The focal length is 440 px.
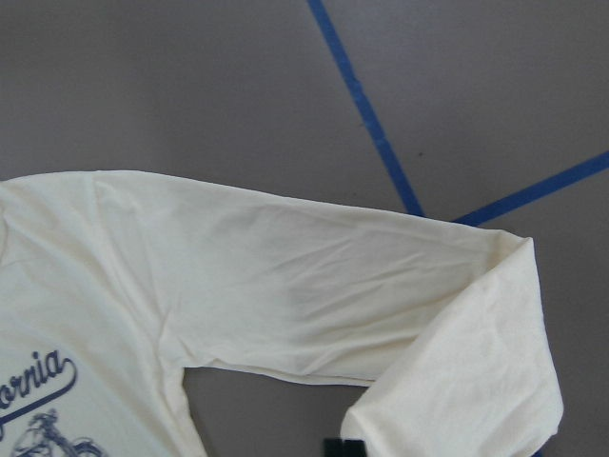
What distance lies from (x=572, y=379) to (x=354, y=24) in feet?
0.949

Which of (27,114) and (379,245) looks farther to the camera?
(27,114)

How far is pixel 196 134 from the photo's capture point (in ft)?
1.189

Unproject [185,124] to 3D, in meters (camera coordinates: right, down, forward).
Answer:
(-0.100, -0.085, 0.366)

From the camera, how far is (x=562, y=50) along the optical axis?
0.293 meters

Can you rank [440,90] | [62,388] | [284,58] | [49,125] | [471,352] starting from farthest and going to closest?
[49,125], [62,388], [284,58], [440,90], [471,352]

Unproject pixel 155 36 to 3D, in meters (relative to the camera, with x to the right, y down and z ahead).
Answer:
(-0.129, -0.163, 0.377)

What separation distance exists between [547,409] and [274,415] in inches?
7.34

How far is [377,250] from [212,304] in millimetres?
136

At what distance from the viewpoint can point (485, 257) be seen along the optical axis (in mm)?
296

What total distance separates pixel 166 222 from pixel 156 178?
0.135 ft

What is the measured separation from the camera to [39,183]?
396 millimetres

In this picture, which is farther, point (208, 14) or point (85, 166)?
point (85, 166)

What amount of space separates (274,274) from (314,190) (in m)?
0.070

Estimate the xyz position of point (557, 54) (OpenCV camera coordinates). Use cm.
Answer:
(16.8, -11.5, 29.3)

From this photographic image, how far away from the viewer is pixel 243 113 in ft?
1.155

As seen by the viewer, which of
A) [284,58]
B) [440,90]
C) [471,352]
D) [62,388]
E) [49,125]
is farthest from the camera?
[49,125]

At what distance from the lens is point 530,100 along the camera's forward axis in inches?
11.67

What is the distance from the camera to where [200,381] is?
0.352 m

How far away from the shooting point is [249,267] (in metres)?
0.341

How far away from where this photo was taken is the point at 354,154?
327 mm

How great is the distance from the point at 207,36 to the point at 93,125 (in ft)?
0.423
